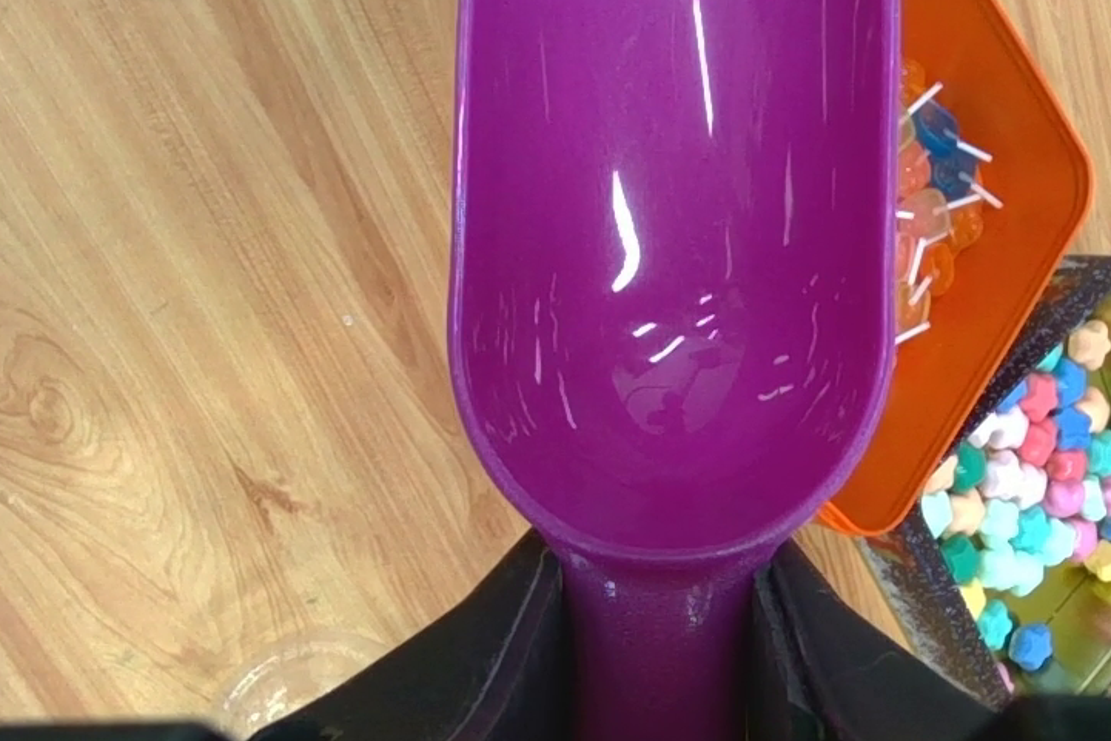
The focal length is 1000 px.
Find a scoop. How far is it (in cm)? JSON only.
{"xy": [674, 167], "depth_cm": 12.4}
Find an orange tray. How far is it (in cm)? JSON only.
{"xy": [962, 39], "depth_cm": 38.2}
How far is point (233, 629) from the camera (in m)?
0.31
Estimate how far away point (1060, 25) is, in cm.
46.2
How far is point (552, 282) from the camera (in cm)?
12.6
